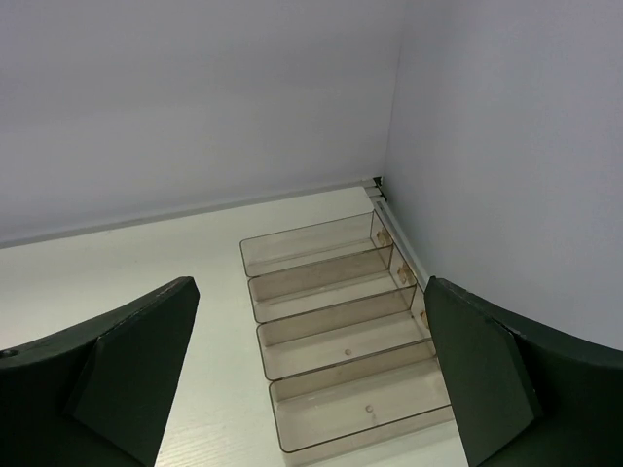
The spot at <154, 33> nearer to the lens than the spot at <399, 74>? -> yes
If I'm looking through this camera, how far away is the spot at <372, 251>? -> It's 60.7cm away.
How far do you reckon the spot at <354, 52> is from the spot at <343, 56>? -> That's roughly 2.0cm.
Which of these two is further from the camera: the spot at <354, 52>, the spot at <135, 378>? -> The farther one is the spot at <354, 52>.
For this image, determine the depth of the spot at <302, 70>. -> About 62.3cm from the camera.
If you measured straight from the spot at <135, 378> to the spot at <372, 251> with a ruler, what would you get? -> Best guess: 52.8cm.
Let me know the depth of the spot at <343, 56>. -> Maybe 62.2cm.
What is the true 3D distance from the spot at <399, 74> to the spot at <154, 33>? -> 39.3cm or so.
